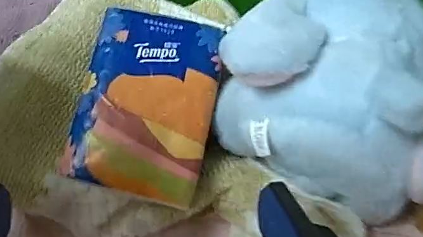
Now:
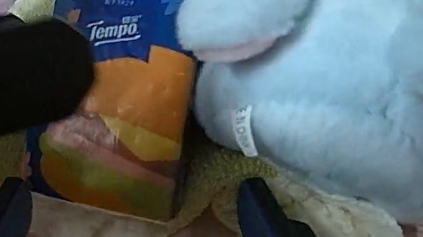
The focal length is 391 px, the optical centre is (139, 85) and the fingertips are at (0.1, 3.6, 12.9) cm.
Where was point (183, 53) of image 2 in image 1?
[211, 77]
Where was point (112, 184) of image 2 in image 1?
[146, 174]
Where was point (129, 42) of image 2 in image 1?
[170, 63]
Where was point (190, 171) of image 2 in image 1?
[205, 169]
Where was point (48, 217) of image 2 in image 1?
[69, 204]
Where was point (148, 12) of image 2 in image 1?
[186, 42]
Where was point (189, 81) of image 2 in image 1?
[213, 99]
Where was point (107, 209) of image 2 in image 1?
[139, 195]
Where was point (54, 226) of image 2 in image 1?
[73, 212]
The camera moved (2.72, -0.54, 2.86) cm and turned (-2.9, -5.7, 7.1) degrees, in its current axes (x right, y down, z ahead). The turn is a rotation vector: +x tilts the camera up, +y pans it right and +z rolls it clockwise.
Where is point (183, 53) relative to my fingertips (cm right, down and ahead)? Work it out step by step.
Match in image 1: (211, 77)
Lens distortion: small
With the camera's turn undone = (211, 77) rotated by (2.9, 5.7, -7.1) degrees = (249, 45)
Disparity in x = 249 - 183 = 66 px
Pixels from centre = 249 - 139 = 110 px
Depth = (focal length × move right - pixels from centre × move ahead) / disparity = (391 × 2.72 - 110 × 2.86) / 66 = (1063.52 - 314.6) / 66 = 748.92 / 66 = 11.3 cm
Right of the camera = (x - centre x) × depth / focal length = (183 - 139) × 11.3 / 391 = 1.3 cm
Down from the camera = (y - centre y) × depth / focal length = (53 - 85) × 11.3 / 391 = -0.9 cm
From the fingertips = (right, down, depth) - fingertips = (1.3, -0.9, 11.3) - (0.1, 3.6, 12.9) = (1.2, -4.5, -1.6) cm
Would the fingertips close on that exact spot? no
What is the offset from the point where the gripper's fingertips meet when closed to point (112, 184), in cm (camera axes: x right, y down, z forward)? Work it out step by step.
Match in image 1: (146, 174)
Lens distortion: small
With the camera's turn undone = (146, 174) rotated by (2.9, 5.7, -7.1) degrees = (194, 150)
Disparity in x = 194 - 112 = 82 px
Pixels from centre = 194 - 139 = 55 px
Depth = (focal length × move right - pixels from centre × move ahead) / disparity = (391 × 2.72 - 55 × 2.86) / 82 = (1063.52 - 157.3) / 82 = 906.22 / 82 = 11.1 cm
Right of the camera = (x - centre x) × depth / focal length = (112 - 139) × 11.1 / 391 = -0.8 cm
Down from the camera = (y - centre y) × depth / focal length = (184 - 85) × 11.1 / 391 = 2.8 cm
From the fingertips = (right, down, depth) - fingertips = (-0.8, 2.8, 11.1) - (0.1, 3.6, 12.9) = (-0.9, -0.8, -1.8) cm
Would the fingertips close on that exact spot? maybe
